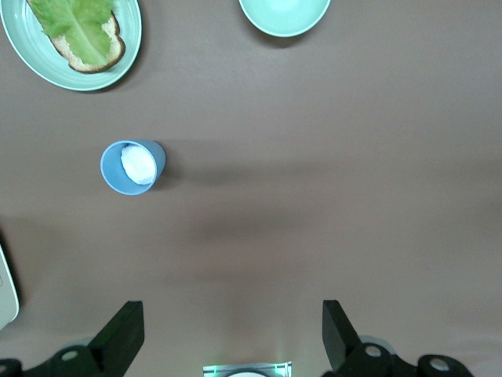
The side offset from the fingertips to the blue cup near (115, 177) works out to 19.8 centimeters left.
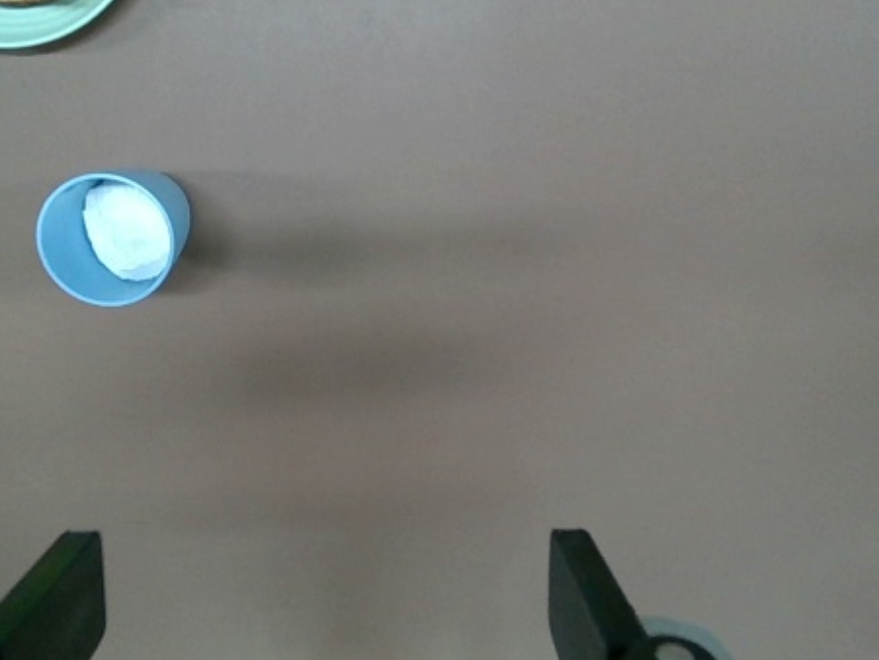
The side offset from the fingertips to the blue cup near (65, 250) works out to 18.1 centimeters left.
